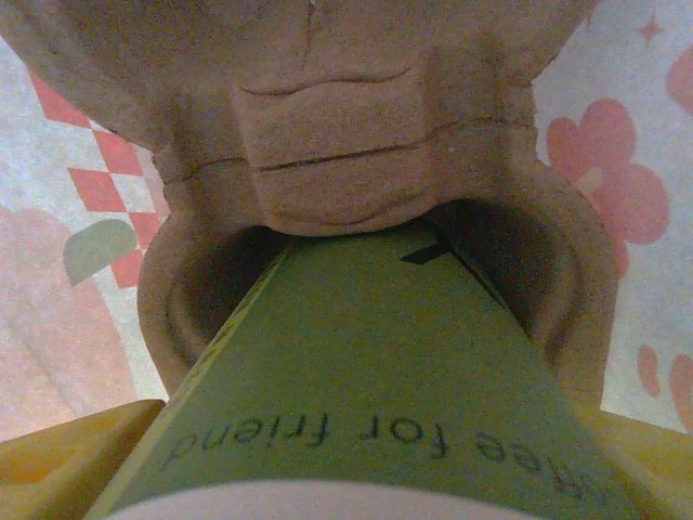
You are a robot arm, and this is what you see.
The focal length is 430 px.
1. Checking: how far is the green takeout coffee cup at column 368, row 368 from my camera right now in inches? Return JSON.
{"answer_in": 2.3}
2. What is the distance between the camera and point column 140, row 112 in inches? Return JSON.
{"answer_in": 3.3}
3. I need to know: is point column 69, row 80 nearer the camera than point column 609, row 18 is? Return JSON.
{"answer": true}
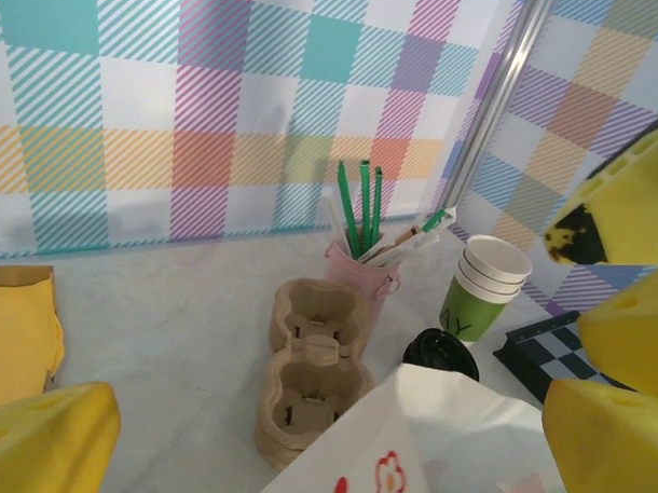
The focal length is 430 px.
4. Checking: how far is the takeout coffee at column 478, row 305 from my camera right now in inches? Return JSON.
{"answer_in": 21.8}
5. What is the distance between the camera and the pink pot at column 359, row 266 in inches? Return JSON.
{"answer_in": 20.2}
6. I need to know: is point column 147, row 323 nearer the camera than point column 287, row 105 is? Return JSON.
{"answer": true}
